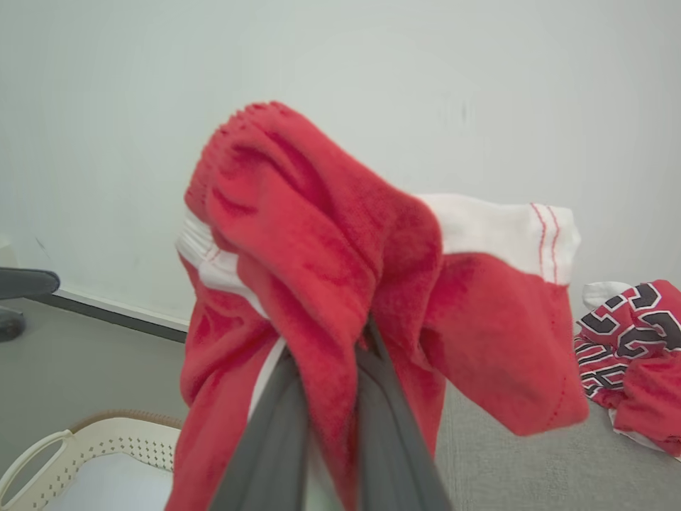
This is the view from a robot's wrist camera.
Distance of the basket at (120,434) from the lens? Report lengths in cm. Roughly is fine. About 49 cm.
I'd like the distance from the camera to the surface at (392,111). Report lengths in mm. Roughly 539 mm from the viewpoint.
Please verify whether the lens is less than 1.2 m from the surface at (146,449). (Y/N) Y
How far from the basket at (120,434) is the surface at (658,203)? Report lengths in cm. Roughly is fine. Estimated: 87 cm.
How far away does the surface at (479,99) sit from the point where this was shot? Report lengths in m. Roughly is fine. I'd say 0.51 m.
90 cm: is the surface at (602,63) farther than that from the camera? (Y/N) N
